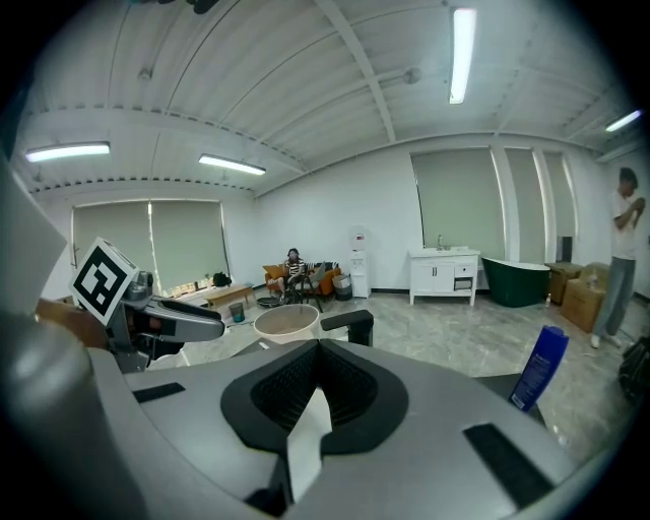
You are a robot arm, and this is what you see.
> How far is the point at 451,243 from me, looking through this camera? Report lengths in metres. Roughly is fine.
2.1
> Find the distance between the point at 367,275 and the point at 277,278. Report lengths in metres. Roughly is fine.
1.8
> Looking at this photo, what's the depth of the point at 277,278? Report lengths in metres. Roughly is fine.
3.2
> Depth to the point at 341,209, please. Report lengths in metres. Roughly is fine.
2.8
